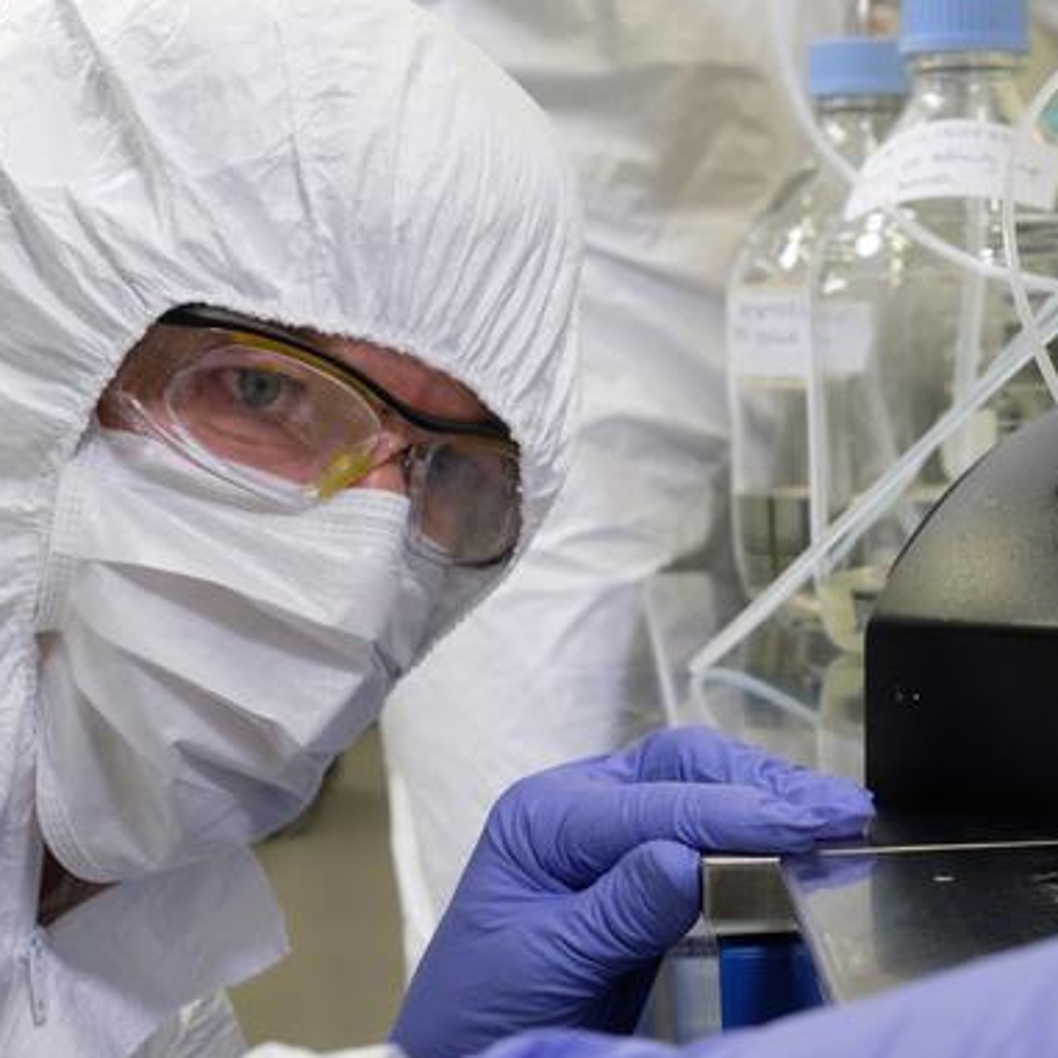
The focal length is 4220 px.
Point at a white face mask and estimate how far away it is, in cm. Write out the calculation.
Pixel: (209, 653)
Opposite edges: (62, 862), (345, 492)
Size in the image = sqrt((345 - 62)^2 + (862 - 492)^2) = 466 px
True size: about 12.6 cm
Distance = focal length * true size / size in the image = 4220 * 12.6 / 466 = 114.1 cm
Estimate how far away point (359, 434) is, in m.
1.164
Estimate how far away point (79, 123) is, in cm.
113.9
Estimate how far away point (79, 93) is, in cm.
114.2
